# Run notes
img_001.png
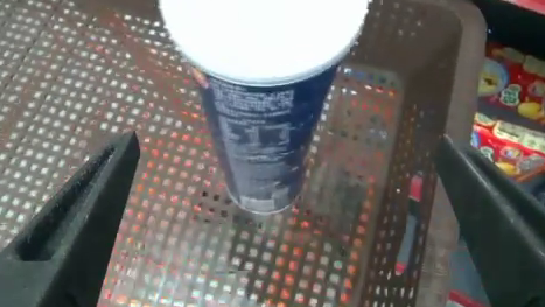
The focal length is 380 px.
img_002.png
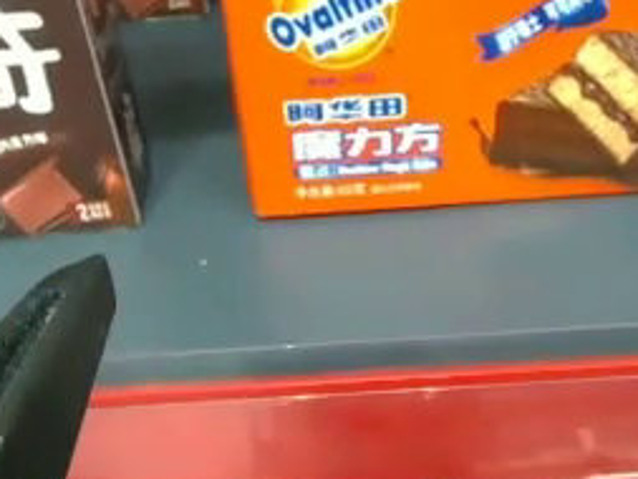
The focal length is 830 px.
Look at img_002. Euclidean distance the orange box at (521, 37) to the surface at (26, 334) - 19.0cm.
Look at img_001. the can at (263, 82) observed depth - 12.7cm.
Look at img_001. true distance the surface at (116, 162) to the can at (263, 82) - 5.3cm.
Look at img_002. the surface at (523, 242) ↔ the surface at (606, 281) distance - 3.0cm.
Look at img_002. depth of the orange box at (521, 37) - 25.3cm.
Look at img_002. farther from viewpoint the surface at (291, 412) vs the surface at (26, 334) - The surface at (291, 412).
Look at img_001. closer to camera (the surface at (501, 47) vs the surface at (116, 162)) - The surface at (116, 162).
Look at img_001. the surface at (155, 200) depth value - 32.0cm.
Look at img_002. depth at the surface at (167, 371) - 24.2cm.
